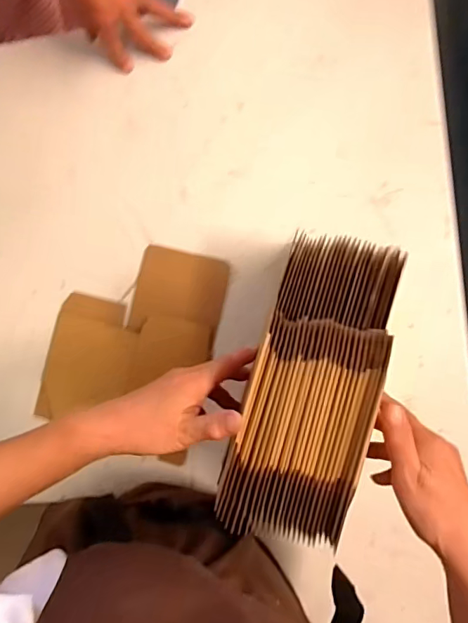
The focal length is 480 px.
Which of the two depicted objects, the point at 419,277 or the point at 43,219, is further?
the point at 43,219

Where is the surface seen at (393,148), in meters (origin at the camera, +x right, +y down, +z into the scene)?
(0.190, -0.195, 0.577)

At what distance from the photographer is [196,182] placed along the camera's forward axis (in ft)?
2.020

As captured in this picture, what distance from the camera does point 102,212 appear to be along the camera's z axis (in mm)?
639

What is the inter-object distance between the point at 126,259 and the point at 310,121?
0.954ft

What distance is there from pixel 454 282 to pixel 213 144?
336 mm

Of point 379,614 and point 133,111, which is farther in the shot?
point 133,111

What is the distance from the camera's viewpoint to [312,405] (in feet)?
1.244

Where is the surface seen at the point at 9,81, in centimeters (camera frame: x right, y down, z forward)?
(-30.4, -31.2, 65.5)

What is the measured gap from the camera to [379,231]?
578 mm

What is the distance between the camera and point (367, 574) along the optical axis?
57.1cm

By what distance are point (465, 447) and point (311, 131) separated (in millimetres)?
417

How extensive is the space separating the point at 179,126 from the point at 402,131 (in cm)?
27.3

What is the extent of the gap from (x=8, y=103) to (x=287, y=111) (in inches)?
14.82

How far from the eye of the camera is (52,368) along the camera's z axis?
0.632m

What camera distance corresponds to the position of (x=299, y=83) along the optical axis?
600mm

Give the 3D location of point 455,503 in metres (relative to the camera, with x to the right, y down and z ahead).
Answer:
(0.164, 0.143, 0.359)

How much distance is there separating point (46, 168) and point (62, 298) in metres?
0.178

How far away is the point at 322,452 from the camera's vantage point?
377 millimetres

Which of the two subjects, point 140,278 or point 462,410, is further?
point 140,278

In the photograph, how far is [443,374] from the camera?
559 mm
